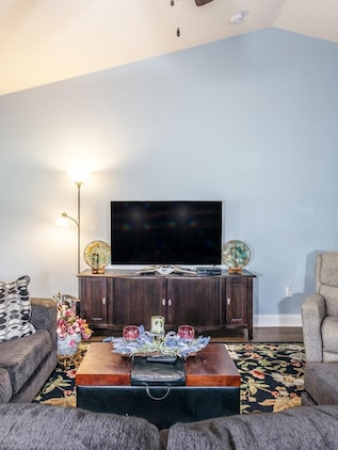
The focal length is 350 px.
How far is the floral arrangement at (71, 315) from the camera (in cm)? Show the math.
Endpoints: (58, 293), (58, 336)
True size ≈ 35.0 cm
Size in the image = 336 - 293 = 43 px
Depth = focal length * true size / size in the image = 350 * 35.0 / 43 = 284.9 cm
